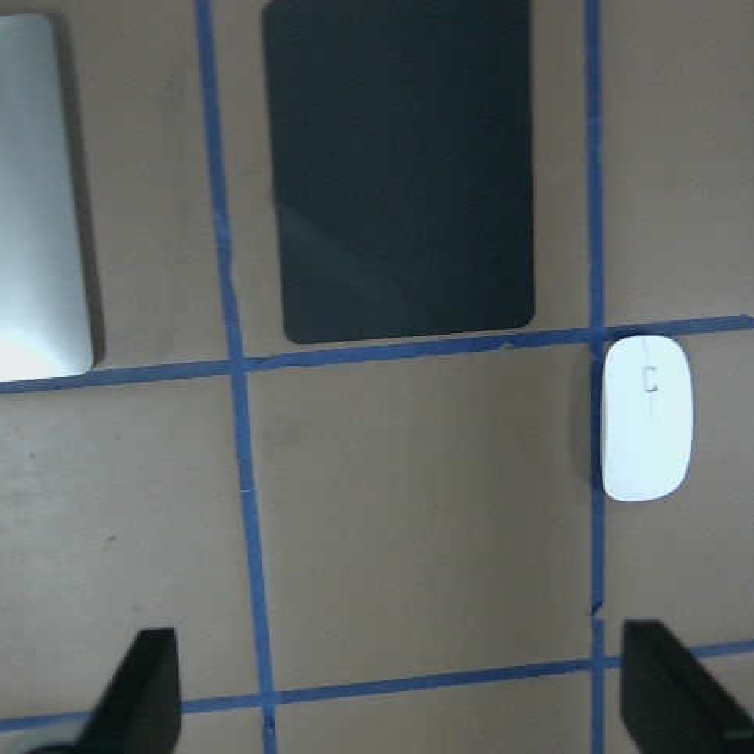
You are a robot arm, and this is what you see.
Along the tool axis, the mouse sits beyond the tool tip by 0.330 meters.
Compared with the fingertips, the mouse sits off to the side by 0.190 meters right.
